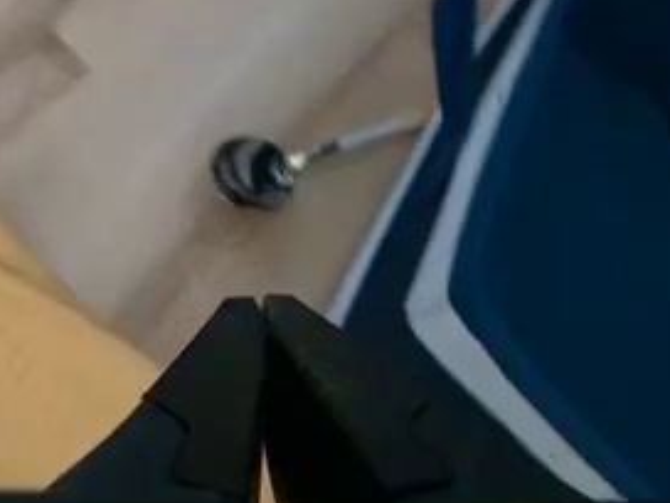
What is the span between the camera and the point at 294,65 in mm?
370

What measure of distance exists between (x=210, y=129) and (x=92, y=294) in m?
0.092

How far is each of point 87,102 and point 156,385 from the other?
264 mm

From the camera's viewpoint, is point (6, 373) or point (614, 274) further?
point (614, 274)

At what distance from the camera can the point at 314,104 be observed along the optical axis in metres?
0.368

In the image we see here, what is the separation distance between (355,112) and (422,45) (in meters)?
0.061

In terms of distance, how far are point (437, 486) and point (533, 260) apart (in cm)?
32.8

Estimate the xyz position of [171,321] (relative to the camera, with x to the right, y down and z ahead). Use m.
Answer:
(-0.064, 0.027, 0.306)

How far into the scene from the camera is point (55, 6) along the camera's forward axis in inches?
12.75

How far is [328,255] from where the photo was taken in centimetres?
35.0

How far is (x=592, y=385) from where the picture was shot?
377 millimetres

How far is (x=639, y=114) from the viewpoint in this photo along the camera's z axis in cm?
43.6

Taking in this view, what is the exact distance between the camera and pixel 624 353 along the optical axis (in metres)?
0.392

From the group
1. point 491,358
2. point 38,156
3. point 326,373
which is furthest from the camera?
point 38,156

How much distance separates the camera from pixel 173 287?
1.018ft

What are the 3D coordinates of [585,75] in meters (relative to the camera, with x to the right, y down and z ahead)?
(0.121, -0.088, 0.424)

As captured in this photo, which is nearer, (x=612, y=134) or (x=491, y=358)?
(x=491, y=358)

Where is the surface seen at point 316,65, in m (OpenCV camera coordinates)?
(-0.009, -0.087, 0.377)

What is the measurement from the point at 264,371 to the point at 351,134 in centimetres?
29.4

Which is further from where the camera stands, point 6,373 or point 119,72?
point 119,72

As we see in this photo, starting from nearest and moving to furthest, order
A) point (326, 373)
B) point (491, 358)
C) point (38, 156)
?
point (326, 373)
point (491, 358)
point (38, 156)

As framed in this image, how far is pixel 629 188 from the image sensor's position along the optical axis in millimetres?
421

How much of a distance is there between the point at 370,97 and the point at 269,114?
0.056 meters
